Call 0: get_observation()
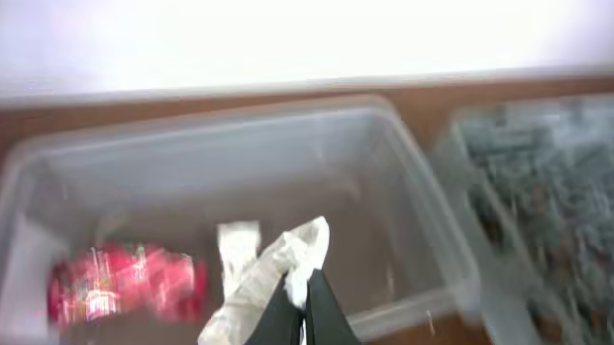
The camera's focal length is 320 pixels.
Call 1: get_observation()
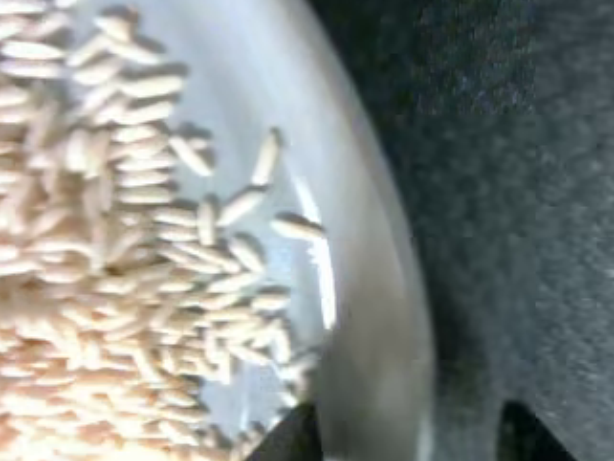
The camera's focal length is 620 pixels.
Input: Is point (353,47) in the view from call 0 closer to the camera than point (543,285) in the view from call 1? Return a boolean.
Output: False
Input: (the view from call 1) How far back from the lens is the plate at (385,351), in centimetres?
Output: 8.8cm
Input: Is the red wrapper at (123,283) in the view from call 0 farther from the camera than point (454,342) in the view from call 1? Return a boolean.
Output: True
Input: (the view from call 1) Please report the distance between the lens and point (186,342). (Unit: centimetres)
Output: 9.3cm
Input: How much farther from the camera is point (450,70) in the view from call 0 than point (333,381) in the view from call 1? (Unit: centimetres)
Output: 40.6cm
